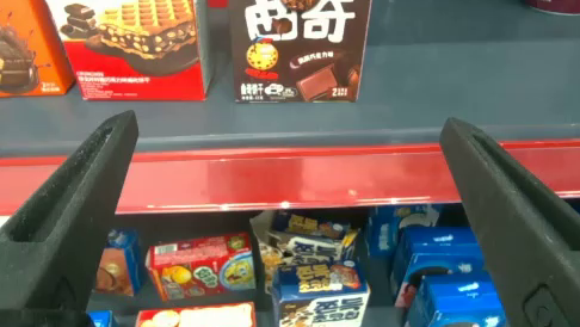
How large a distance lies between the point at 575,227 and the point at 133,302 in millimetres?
582

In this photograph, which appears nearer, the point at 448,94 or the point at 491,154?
the point at 491,154

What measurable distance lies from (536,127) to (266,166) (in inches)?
7.60

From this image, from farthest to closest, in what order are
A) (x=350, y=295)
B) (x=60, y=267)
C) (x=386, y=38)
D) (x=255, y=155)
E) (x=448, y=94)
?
1. (x=350, y=295)
2. (x=386, y=38)
3. (x=448, y=94)
4. (x=255, y=155)
5. (x=60, y=267)

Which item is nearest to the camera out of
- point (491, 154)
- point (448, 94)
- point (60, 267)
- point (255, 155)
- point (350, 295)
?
point (60, 267)

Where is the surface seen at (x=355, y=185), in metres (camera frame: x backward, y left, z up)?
(-0.272, -0.044, -0.015)

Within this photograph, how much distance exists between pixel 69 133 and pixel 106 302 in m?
0.385

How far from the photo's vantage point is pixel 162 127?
0.880 feet

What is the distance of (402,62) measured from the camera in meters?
0.353

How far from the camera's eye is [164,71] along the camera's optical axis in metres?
0.271

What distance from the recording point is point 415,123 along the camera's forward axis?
0.934 ft

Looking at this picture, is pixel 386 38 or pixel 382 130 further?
pixel 386 38

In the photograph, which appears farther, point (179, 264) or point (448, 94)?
point (179, 264)

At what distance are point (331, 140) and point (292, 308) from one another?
26.7 cm

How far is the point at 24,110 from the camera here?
0.910 feet

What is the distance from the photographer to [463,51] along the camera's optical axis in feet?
1.226

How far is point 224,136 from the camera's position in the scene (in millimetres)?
264

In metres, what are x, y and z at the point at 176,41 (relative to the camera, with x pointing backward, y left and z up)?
(-0.258, 0.077, 0.083)

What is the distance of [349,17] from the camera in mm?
254

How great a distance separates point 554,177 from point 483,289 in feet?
0.867

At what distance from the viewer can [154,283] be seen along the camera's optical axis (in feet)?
1.812

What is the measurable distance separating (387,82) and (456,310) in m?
0.314

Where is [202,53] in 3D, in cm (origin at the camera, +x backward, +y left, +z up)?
(-26.9, 6.1, 7.7)
